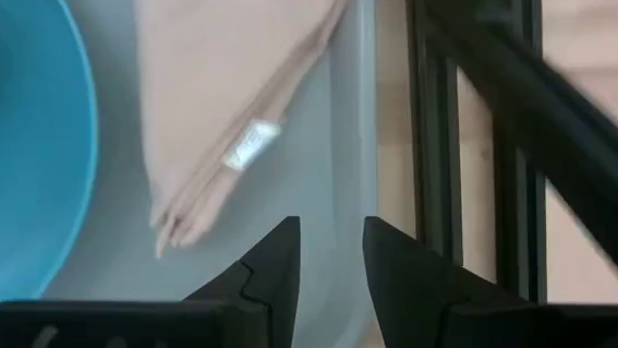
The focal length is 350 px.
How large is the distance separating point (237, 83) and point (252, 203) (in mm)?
68

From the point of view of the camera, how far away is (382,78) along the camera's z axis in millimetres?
210

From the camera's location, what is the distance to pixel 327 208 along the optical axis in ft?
0.696

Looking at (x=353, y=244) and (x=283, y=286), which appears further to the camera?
(x=353, y=244)

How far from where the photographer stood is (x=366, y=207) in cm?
21.5

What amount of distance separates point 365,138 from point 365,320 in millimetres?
112

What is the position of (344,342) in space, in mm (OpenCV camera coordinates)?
(22, 103, 221)

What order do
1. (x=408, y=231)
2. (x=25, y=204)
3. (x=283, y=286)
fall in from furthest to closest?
(x=408, y=231)
(x=25, y=204)
(x=283, y=286)

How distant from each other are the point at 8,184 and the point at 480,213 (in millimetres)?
269

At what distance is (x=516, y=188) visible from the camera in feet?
0.765

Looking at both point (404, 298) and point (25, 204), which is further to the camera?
point (25, 204)

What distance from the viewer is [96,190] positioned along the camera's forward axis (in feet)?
0.594

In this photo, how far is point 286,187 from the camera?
0.207 meters

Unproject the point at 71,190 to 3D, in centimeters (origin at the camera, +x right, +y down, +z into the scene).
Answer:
(-12.1, 0.8, 17.6)

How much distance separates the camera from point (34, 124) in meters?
0.176

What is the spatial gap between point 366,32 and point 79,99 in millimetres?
160

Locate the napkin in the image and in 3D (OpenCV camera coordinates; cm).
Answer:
[221, 99], at (-4.8, -4.0, 19.2)

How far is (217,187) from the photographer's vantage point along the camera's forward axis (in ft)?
0.631
